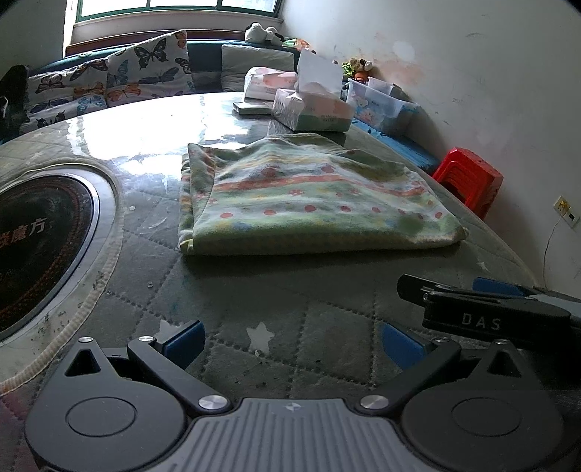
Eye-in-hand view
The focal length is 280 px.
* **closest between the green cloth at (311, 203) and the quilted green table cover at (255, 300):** quilted green table cover
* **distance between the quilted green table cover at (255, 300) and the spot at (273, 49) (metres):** 2.31
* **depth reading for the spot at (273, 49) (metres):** 1.88
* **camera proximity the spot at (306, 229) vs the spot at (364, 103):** spot at (306, 229)
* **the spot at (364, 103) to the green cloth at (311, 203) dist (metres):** 1.68
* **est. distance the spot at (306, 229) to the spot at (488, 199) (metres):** 1.45
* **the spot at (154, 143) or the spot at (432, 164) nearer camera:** spot at (154, 143)
